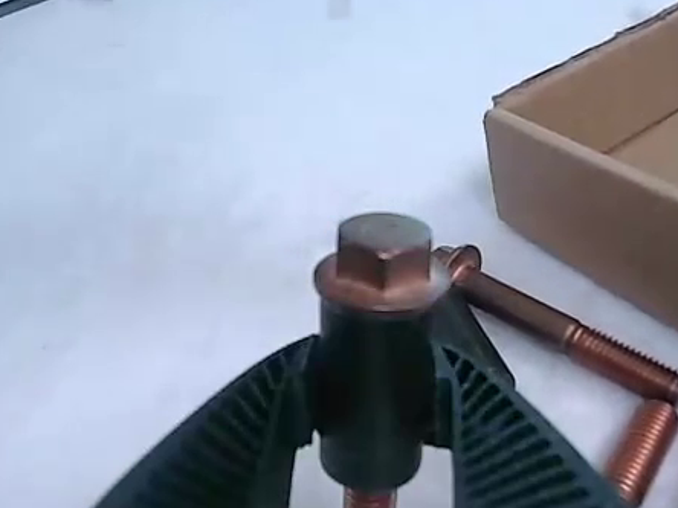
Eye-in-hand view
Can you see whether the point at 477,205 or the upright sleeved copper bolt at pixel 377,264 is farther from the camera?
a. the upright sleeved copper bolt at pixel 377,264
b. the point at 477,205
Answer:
b. the point at 477,205
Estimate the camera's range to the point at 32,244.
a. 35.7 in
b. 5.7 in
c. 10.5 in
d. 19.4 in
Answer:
c. 10.5 in
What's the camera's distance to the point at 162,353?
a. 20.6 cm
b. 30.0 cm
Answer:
a. 20.6 cm
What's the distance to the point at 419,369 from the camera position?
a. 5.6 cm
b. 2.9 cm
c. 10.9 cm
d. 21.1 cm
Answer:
c. 10.9 cm
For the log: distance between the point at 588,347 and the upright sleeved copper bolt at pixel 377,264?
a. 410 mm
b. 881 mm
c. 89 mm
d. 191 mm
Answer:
c. 89 mm
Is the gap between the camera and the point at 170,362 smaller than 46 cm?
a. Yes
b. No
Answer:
a. Yes
